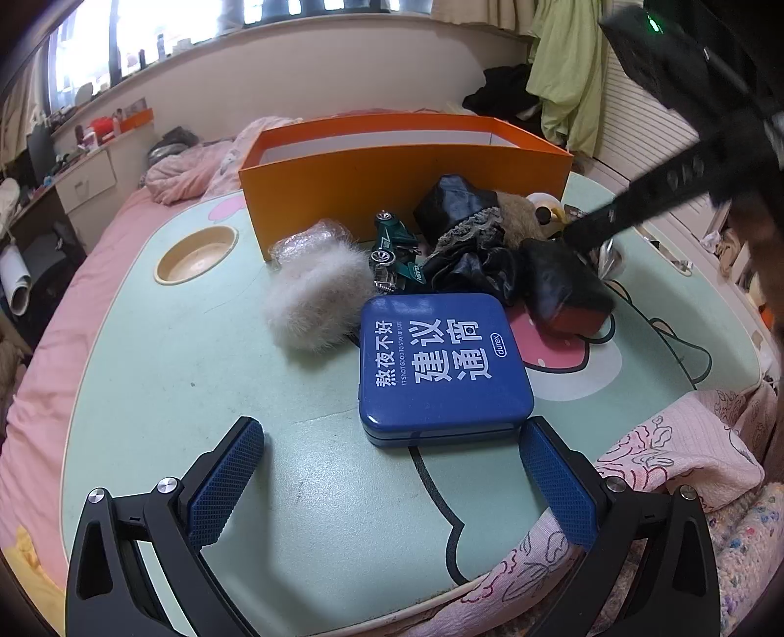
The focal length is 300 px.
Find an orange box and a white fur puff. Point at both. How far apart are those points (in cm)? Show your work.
Orange box: at (347, 169), depth ≈ 16.2 cm
White fur puff: at (319, 293), depth ≈ 13.2 cm
Gap in the image plane ≈ 8.1 cm
Depth gap = 16.2 − 13.2 = 3.0 cm
Total distance = √(gap in the image plane² + depth gap²) = √(8.1² + 3.0²) = 8.6 cm
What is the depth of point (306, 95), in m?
1.02
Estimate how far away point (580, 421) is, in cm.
12.0
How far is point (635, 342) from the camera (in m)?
0.15
